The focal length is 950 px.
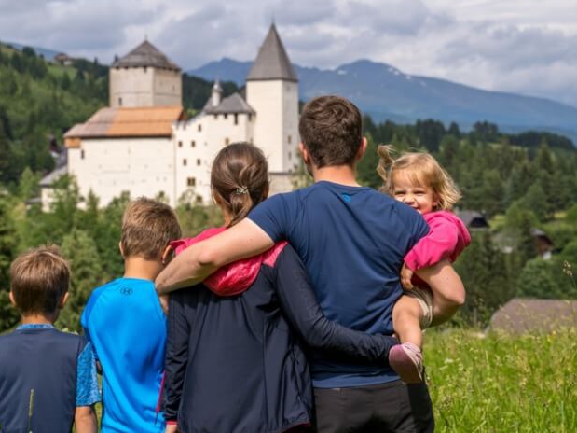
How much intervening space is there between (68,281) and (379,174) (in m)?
1.14

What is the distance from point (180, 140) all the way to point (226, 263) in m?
65.1

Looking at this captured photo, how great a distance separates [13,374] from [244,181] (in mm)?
986

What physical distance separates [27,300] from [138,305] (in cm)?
36

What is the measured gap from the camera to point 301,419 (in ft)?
9.26

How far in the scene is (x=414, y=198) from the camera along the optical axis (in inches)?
129

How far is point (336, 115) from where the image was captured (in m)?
2.92

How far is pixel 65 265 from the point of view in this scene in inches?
124

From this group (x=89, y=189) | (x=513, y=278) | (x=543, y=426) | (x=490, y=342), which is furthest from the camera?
(x=89, y=189)

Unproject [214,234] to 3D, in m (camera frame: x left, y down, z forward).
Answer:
(0.23, 0.06, 2.95)

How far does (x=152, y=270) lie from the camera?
10.7ft

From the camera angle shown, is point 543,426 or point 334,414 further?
point 543,426

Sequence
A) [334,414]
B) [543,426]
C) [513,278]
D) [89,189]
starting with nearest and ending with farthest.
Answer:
[334,414]
[543,426]
[513,278]
[89,189]

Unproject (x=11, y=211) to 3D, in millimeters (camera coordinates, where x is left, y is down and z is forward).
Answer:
(15012, -279, 51572)

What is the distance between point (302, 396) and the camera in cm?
286

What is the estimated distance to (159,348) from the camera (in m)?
3.18

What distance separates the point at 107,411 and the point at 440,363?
280 cm

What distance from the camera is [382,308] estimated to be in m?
2.94

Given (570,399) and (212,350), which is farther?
(570,399)

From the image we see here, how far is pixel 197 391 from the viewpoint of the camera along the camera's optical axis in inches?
114

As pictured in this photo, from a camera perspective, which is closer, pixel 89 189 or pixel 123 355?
pixel 123 355

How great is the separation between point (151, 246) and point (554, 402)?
6.80ft

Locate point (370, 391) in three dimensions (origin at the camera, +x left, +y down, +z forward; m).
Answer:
(-0.25, 0.53, 2.89)
